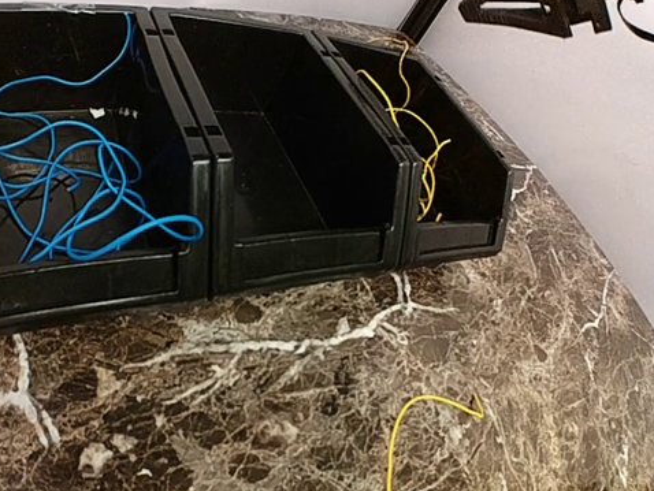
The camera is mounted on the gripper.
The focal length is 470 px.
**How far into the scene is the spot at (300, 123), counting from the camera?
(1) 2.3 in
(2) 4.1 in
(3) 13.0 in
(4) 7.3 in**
3

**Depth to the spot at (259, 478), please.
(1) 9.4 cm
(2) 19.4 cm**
2

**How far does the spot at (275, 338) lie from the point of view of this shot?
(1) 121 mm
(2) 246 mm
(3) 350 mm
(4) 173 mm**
2

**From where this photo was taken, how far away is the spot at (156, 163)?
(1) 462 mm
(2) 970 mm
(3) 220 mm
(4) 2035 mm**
3

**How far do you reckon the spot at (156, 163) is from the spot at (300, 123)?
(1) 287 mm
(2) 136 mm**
2

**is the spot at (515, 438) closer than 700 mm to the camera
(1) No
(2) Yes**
2

